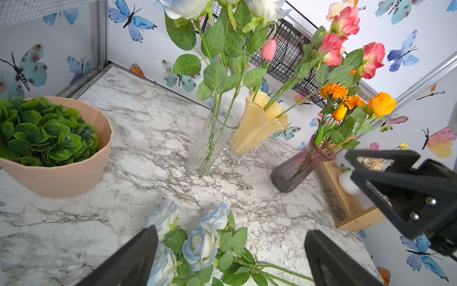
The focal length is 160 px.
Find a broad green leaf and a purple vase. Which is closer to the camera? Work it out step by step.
Broad green leaf: pixel (188, 64), depth ≈ 27.4 cm
Purple vase: pixel (289, 174), depth ≈ 54.8 cm
Depths: 27.4 < 54.8
Answer: broad green leaf
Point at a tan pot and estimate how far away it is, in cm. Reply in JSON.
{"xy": [67, 181], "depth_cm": 24.7}
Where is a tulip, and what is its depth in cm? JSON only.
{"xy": [338, 114], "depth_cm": 49.2}
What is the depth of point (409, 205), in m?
0.164
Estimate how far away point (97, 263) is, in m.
0.265
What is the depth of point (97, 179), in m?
0.315
